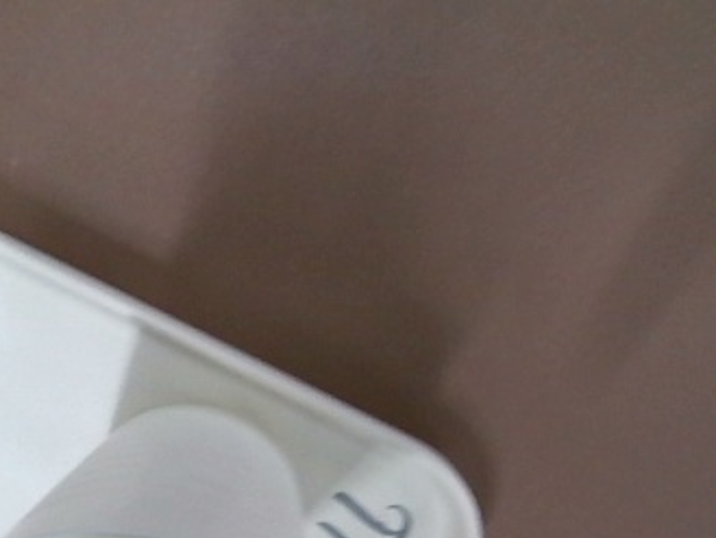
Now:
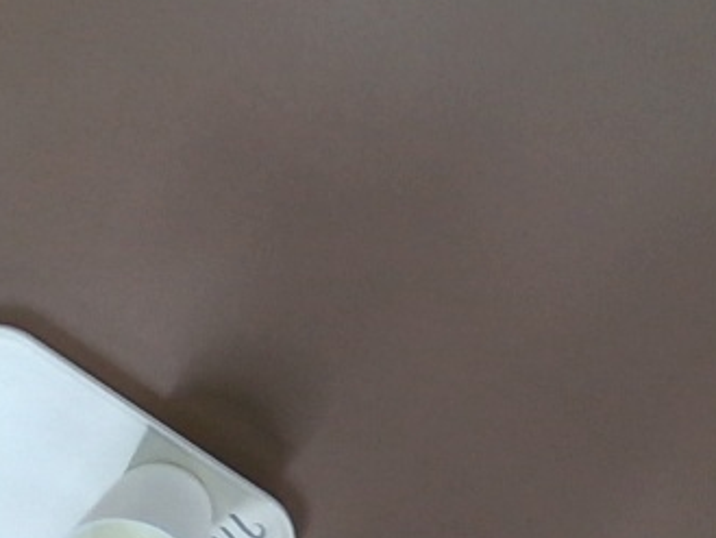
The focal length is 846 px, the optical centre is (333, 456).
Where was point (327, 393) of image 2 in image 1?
[522, 186]
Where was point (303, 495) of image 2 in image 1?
[481, 430]
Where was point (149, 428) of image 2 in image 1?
[142, 329]
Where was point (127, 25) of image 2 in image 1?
out of view
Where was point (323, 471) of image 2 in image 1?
[522, 372]
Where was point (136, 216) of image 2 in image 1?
out of view
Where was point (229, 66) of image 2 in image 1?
out of view
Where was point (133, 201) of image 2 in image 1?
out of view
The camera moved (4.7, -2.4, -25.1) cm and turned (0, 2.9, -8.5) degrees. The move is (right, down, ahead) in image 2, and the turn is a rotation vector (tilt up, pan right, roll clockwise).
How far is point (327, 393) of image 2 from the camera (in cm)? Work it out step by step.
Same point in image 1: (522, 186)
Lens distortion: small
Corrected for the turn = (522, 186) rotated by (0, -2.9, 8.5) degrees = (515, 216)
Parallax in x = 515 − 327 = 188 px
Pixels from centre = 515 − 333 = 182 px
Depth = (focal length × move right − pixels from centre × move ahead) ÷ parallax = (846 × 4.7 − 182 × (-25.1)) ÷ 188 = (3976.2 − (-4568.2)) ÷ 188 = 8544.4 ÷ 188 = 45.4 cm
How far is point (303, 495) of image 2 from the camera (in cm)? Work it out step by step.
Same point in image 1: (481, 430)
Lens distortion: small
Corrected for the turn = (481, 430) rotated by (0, -2.9, 8.5) degrees = (440, 449)
Parallax in x = 440 − 303 = 137 px
Pixels from centre = 440 − 333 = 107 px
Depth = (focal length × move right − pixels from centre × move ahead) ÷ parallax = (846 × 4.7 − 107 × (-25.1)) ÷ 137 = (3976.2 − (-2685.7)) ÷ 137 = 6661.9 ÷ 137 = 48.6 cm
